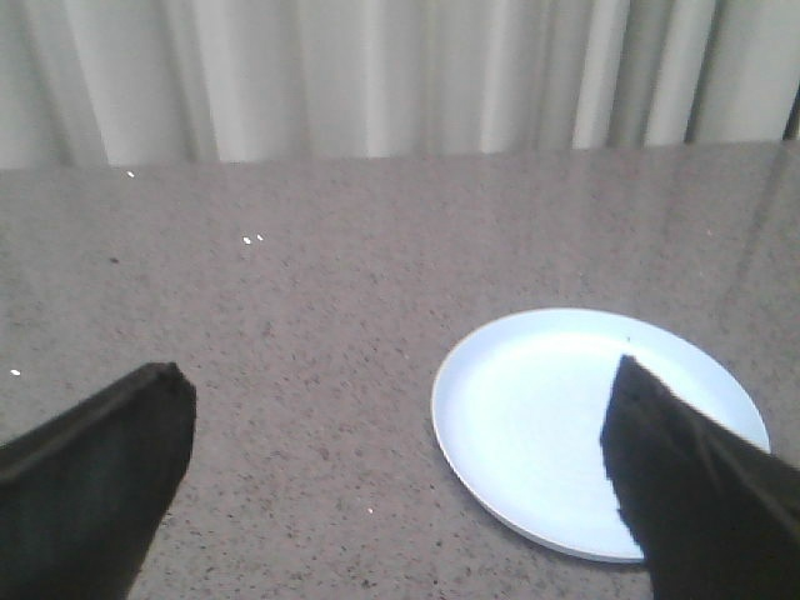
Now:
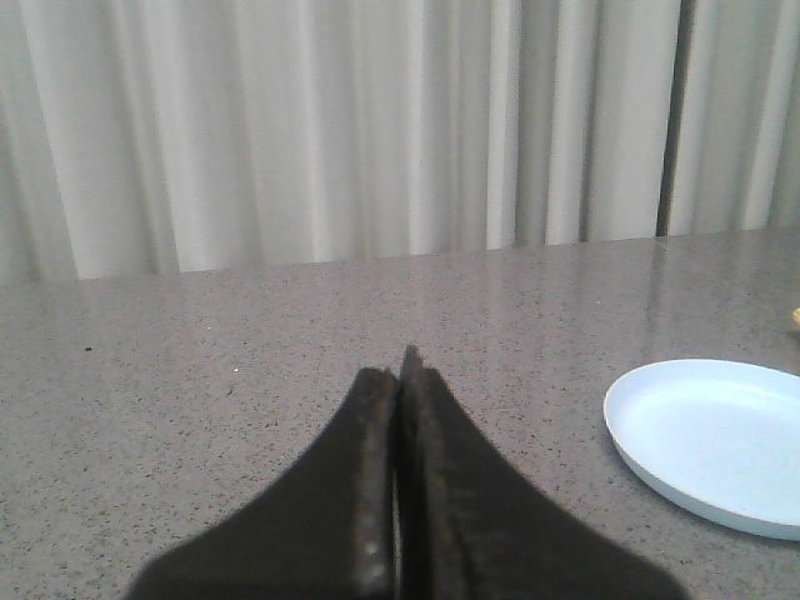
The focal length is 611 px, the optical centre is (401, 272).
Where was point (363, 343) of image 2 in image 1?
[419, 273]
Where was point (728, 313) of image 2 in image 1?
out of view
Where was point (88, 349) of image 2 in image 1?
[114, 257]
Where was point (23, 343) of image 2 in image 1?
[46, 244]
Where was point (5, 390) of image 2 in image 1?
[22, 305]
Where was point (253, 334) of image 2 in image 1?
[294, 251]
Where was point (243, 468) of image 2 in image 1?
[274, 437]
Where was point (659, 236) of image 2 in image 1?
[786, 140]
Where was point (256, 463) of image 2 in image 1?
[290, 431]
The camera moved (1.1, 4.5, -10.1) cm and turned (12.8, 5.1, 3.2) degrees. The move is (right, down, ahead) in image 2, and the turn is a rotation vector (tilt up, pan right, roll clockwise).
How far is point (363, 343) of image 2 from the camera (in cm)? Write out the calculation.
In image 1: (419, 273)
Lens distortion: small
Without the rotation = (419, 273) rotated by (-12.8, -5.1, -3.2) degrees = (368, 412)
Shift in y = 412 − 343 = 69 px
Pixels from centre = 412 − 272 = 140 px
Depth = (focal length × move down − pixels from centre × move ahead) / shift = (611 × 4.5 − 140 × (-10.1)) / 69 = (2749.5 − (-1414)) / 69 = 4163.5 / 69 = 60.3 cm
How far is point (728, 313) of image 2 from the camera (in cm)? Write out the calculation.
In image 1: out of view, so can't triangulate
Estimated depth ≈ 62.7 cm
